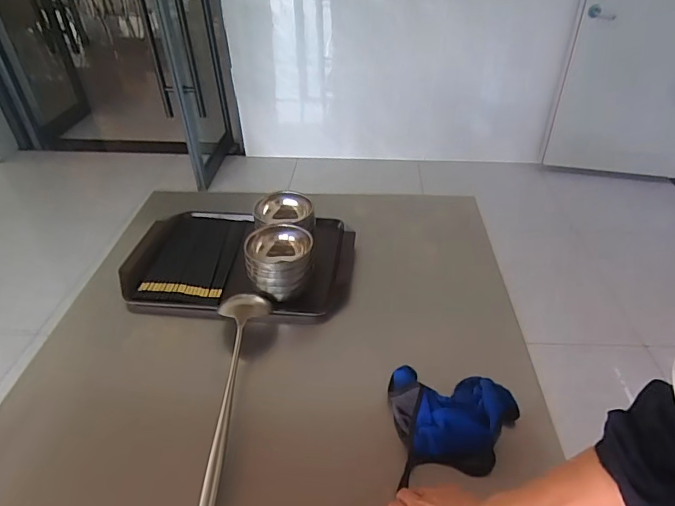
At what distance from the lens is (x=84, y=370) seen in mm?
885

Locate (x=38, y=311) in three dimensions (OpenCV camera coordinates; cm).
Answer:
(-115.2, 22.8, 190.0)

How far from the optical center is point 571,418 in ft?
5.39

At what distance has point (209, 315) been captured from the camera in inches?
32.95

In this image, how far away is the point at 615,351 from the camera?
177.8 centimetres

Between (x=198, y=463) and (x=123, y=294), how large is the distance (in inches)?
16.15

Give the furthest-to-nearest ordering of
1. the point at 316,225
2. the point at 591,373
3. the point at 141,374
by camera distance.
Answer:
the point at 591,373, the point at 316,225, the point at 141,374

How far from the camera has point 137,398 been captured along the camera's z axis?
932 millimetres

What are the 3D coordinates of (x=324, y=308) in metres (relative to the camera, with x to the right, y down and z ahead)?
(-0.022, 0.102, 0.848)

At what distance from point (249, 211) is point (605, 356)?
1544 mm

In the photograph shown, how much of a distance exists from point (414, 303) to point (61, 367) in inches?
25.46

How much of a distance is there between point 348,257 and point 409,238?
0.501 feet

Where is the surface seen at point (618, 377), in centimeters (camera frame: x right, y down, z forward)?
(109.4, 48.6, 171.6)

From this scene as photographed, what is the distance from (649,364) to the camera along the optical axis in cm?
173.3

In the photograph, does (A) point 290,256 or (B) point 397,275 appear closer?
(A) point 290,256

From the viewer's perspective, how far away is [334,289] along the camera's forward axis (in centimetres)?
88.0

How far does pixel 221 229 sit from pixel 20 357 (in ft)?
4.26

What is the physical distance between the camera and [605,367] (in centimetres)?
174.4

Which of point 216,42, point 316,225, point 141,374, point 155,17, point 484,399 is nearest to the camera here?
point 484,399

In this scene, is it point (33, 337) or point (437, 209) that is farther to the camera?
point (33, 337)

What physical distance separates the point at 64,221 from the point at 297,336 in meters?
1.82

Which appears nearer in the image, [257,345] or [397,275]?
[257,345]

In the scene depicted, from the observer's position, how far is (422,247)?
0.98 m
